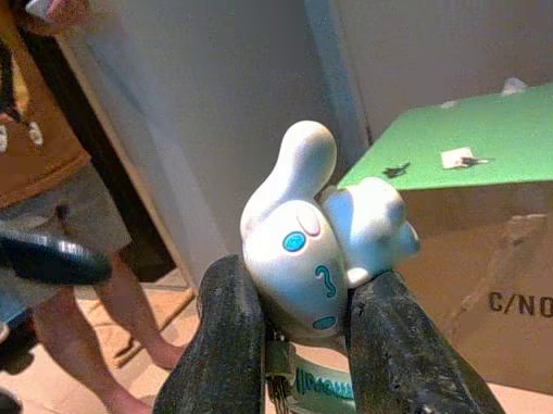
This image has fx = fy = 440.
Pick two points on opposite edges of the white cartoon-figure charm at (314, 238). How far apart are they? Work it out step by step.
Real size ≈ 3.0 cm
Opposite edges: (258, 188), (363, 283)
Size in the image = √((363 - 258)² + (283 - 188)²) = 142 px
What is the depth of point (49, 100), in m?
0.94
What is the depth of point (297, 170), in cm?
8.7
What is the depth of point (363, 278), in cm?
8.6
